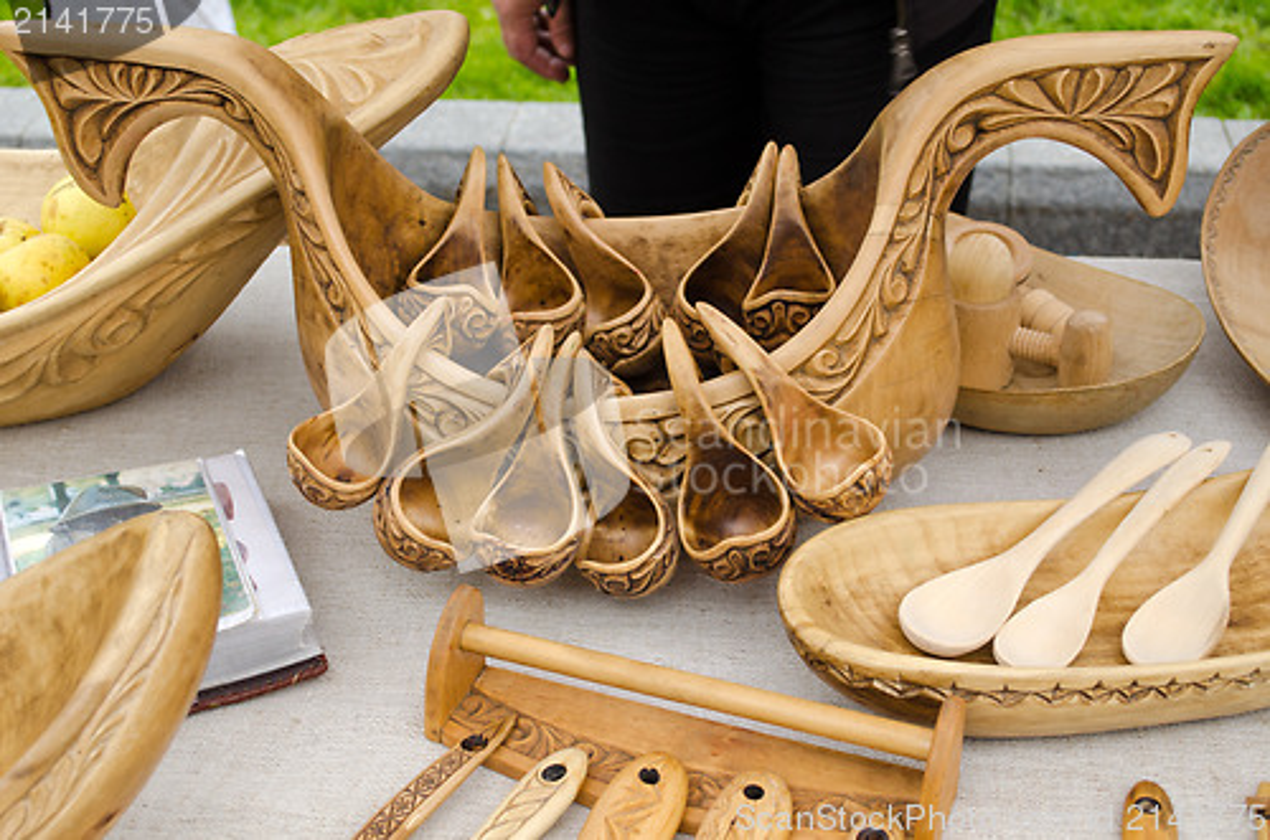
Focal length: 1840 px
Question: Does the oval wooden platter seen at (x=1134, y=361) have a width larger than 0.15m? Answer yes or no.
Answer: yes

Question: Looking at this photo, what's the depth of the oval wooden platter seen at (x=1134, y=361)? Round it.
Answer: about 1.4m

Question: Quick one: is the wooden spoon handle seen at (x=1106, y=488) under 0.0078m wide? Answer yes or no.
Answer: no

